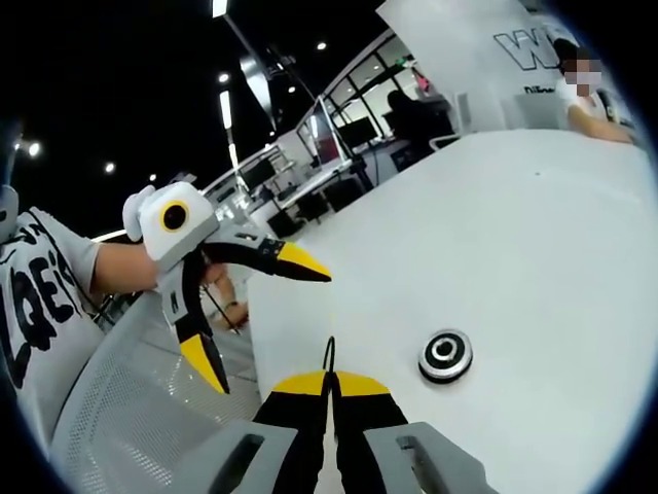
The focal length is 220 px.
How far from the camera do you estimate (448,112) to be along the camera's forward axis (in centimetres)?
159.6

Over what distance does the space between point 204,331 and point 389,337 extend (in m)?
0.166

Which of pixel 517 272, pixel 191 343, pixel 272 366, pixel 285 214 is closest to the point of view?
pixel 191 343

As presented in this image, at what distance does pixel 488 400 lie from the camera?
9.7cm

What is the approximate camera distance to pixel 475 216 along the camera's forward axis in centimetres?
27.4

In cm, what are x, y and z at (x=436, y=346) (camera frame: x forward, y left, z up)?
(14.2, -7.9, -6.2)

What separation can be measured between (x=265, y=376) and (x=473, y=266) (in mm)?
275

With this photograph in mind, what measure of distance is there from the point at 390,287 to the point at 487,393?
0.170m

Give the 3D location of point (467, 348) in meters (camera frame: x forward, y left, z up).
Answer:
(0.126, -0.098, -0.061)

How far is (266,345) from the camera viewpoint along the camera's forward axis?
11.11 inches

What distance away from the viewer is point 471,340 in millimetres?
145

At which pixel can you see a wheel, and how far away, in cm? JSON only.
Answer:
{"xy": [446, 356], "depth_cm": 13.0}

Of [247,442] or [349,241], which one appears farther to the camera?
[349,241]

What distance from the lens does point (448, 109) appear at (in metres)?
1.574

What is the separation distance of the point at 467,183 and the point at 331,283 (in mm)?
353

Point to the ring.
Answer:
[329,356]

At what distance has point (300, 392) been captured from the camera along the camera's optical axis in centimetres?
7.6

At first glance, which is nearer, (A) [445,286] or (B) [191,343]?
(B) [191,343]

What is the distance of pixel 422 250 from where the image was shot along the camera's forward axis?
0.282m
